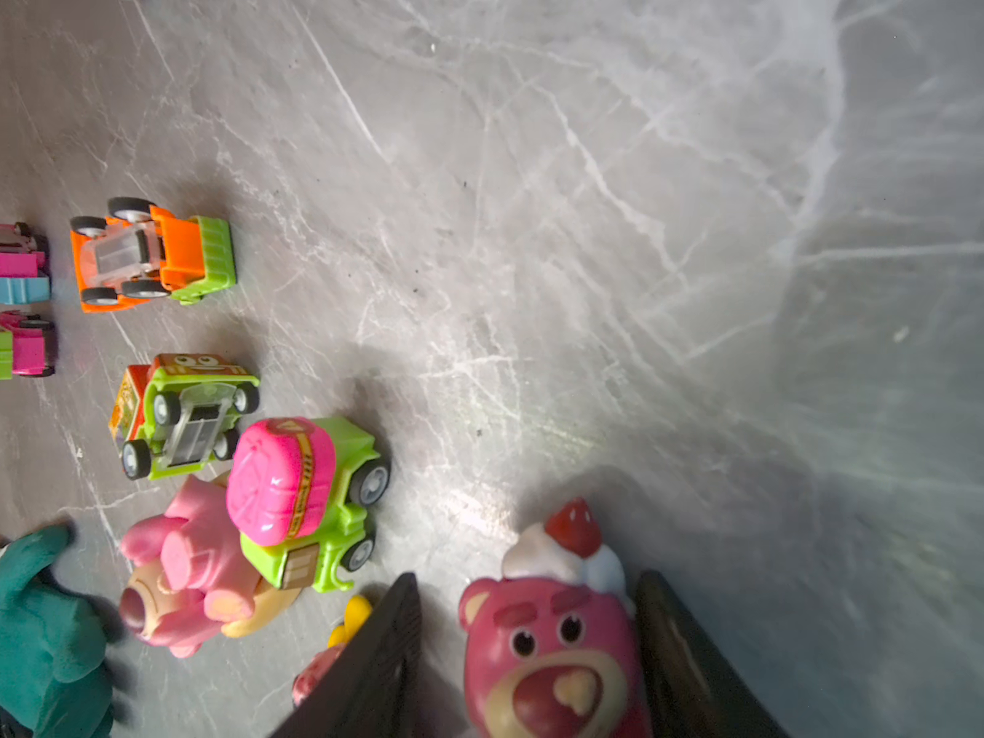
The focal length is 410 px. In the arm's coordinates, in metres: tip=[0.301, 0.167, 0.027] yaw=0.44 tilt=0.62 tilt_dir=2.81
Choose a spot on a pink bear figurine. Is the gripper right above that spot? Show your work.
Pink bear figurine: at (549, 651)
Going straight down, the gripper lands at: (523, 593)
Error right in the picture ≈ 0.011 m
Error up in the picture ≈ -0.002 m
Picture right, in the arm's axes = (cos(yaw), sin(yaw)) = (cos(0.44), sin(0.44)) = (0.905, 0.426)
Picture up, in the arm's axes = (-sin(yaw), cos(yaw)) = (-0.426, 0.905)
Move = error right × picture right + error up × picture up = 0.011 × (0.905, 0.426) + (-0.002) × (-0.426, 0.905) = (0.011, 0.003) m
Target = tip + move = (0.301, 0.167) + (0.011, 0.003) = (0.312, 0.170) m
Length of the move = √(0.011² + 0.003²) = 0.011 m
Lined up (within 0.02 m)? 0.011 < 0.02, so yes
